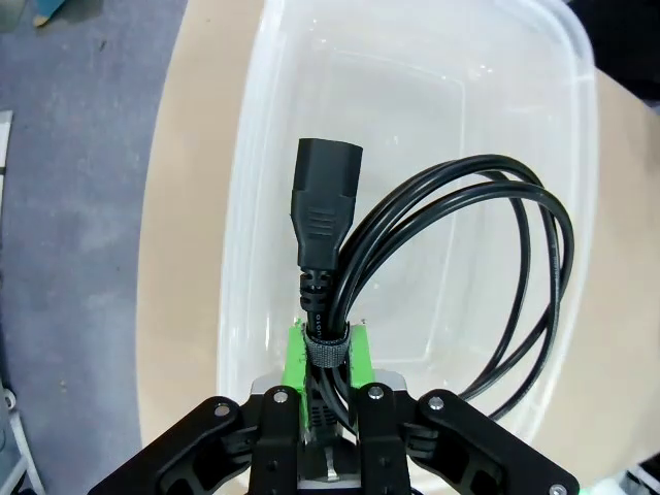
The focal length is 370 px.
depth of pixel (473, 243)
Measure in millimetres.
311 mm
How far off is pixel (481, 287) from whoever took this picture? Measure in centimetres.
32.0 cm
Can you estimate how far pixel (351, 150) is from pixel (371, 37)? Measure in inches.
7.3 in
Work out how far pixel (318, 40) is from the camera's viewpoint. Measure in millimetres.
248 mm
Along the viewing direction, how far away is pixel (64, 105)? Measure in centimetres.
94.8 cm
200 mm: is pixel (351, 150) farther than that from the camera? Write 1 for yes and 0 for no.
0
